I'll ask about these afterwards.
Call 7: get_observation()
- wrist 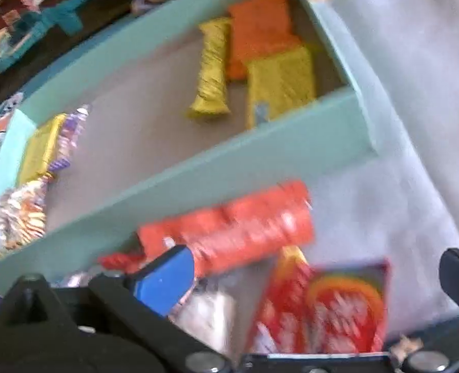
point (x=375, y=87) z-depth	25.1 cm
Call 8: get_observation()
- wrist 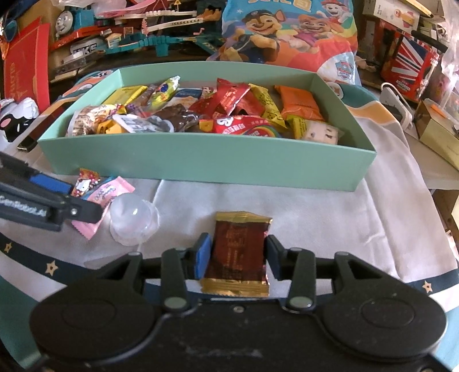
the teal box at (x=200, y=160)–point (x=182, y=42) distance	54.0 cm
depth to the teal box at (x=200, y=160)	19.1 cm
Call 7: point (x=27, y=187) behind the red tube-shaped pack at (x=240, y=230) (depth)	12.0 cm
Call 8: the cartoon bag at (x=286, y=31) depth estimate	40.6 cm
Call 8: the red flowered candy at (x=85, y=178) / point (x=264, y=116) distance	23.5 cm
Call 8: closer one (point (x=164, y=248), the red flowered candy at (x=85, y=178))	point (x=164, y=248)
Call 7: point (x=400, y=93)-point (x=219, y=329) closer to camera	point (x=219, y=329)
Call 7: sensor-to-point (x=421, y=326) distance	16.0 cm
